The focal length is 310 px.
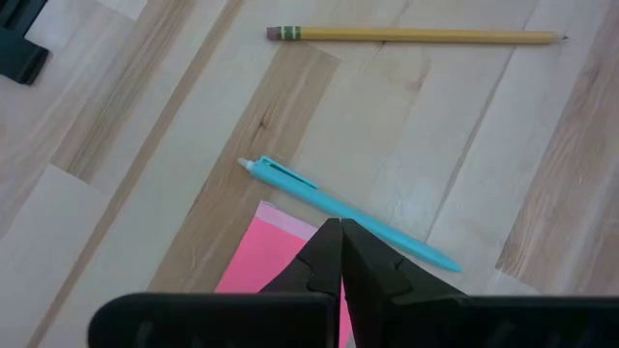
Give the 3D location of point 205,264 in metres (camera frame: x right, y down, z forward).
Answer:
(-0.061, 0.051, 0.183)

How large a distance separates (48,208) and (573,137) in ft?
1.061

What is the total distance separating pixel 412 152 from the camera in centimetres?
19.3

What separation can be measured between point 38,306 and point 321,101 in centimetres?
20.3

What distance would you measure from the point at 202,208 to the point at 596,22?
0.914 feet

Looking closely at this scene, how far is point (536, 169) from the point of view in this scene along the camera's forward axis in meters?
0.194

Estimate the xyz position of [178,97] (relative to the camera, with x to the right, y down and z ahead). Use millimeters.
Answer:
(-81, -49, 192)

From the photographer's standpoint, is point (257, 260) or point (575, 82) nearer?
point (257, 260)

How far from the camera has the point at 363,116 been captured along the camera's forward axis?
19.4cm

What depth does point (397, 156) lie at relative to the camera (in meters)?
0.192

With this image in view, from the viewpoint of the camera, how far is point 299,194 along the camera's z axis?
0.184m

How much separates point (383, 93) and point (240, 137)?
93mm

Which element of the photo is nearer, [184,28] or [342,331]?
[342,331]

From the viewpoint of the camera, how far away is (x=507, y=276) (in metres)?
0.187

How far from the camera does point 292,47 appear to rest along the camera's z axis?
0.645ft

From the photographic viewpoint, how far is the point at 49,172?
18.5 centimetres

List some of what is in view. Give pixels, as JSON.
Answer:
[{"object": "teal pen", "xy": [349, 213]}]
